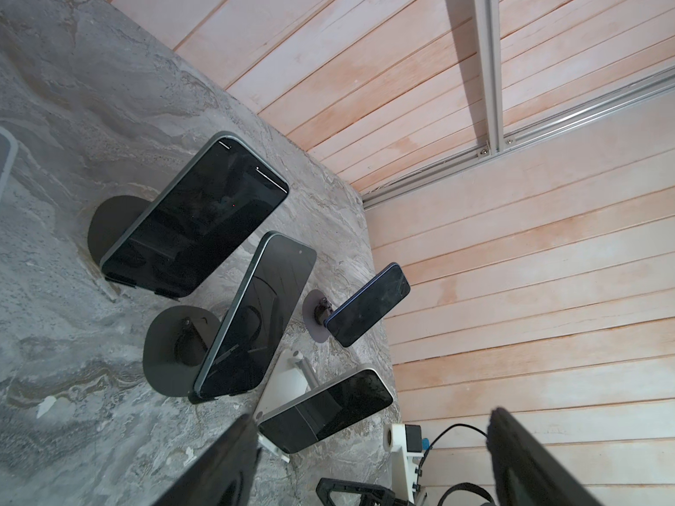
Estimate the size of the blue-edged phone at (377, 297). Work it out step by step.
Actual span: about 14.5 cm
Opposite edges: (332, 336), (404, 275)
Apparent span = sqrt((404 - 332)^2 + (336 - 275)^2) = 94 px
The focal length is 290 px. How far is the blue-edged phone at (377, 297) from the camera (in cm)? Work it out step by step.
Depth = focal length * actual span / apparent span = 290 * 14.5 / 94 = 44.7 cm
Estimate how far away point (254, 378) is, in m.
0.290
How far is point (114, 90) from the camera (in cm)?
29.5
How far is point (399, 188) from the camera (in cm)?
83.7
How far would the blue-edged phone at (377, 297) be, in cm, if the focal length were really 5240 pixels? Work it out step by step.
Depth = focal length * actual span / apparent span = 5240 * 14.5 / 94 = 808.3 cm
